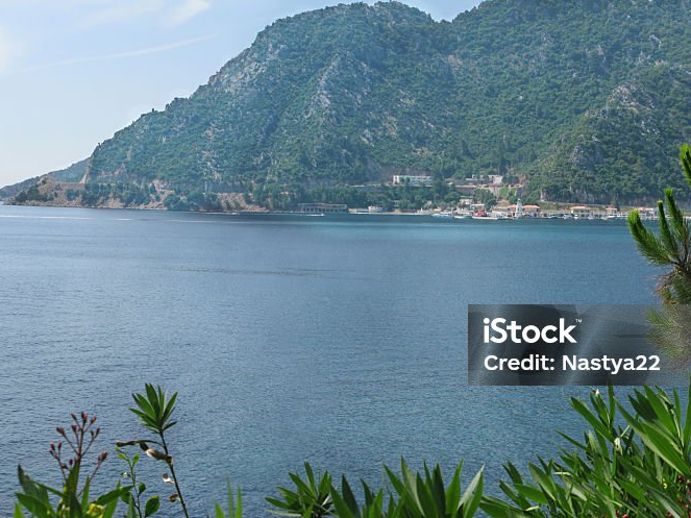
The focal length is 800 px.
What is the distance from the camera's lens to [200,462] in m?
14.4

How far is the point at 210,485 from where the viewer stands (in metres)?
13.3

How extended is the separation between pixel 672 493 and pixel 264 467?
1339 cm

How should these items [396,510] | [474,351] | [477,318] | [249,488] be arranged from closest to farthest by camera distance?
[396,510]
[474,351]
[477,318]
[249,488]

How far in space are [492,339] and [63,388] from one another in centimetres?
1662

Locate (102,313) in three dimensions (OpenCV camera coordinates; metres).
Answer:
(-8.99, 2.01, 29.92)

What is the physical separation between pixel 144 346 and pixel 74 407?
6.70m

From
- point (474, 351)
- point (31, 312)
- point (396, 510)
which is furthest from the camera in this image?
point (31, 312)

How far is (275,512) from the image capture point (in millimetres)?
1492

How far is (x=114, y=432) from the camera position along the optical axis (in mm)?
15410

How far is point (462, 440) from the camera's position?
49.8 ft

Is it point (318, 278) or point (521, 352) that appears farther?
point (318, 278)

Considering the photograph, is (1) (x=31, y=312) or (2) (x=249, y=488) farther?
(1) (x=31, y=312)

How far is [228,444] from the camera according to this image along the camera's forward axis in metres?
15.5

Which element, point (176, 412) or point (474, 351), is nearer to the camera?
point (474, 351)

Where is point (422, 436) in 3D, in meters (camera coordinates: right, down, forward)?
(1.48, 3.40, 15.38)

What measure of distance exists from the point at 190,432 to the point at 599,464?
51.1 feet

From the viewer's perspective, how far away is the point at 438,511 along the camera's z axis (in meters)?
0.96

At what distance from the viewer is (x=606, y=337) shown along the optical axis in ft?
16.8

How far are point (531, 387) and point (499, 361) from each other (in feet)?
50.1

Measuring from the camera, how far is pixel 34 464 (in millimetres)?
14089

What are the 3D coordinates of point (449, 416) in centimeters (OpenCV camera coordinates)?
(218, 328, 1667)

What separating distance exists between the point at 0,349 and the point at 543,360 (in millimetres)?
21580
